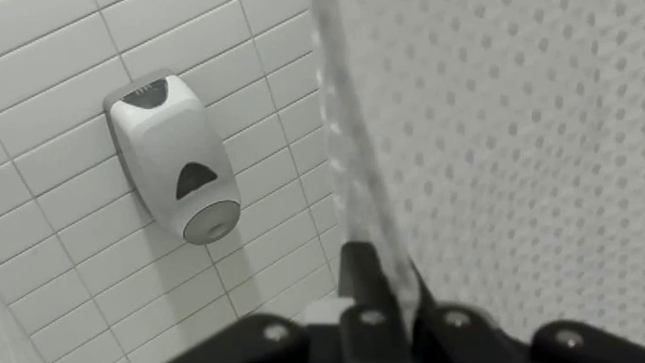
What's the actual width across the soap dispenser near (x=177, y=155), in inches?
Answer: Something like 6.6 inches.
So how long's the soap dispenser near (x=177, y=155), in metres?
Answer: It comes to about 0.317 metres.
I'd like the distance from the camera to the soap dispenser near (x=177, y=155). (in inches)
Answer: Its depth is about 44.1 inches.
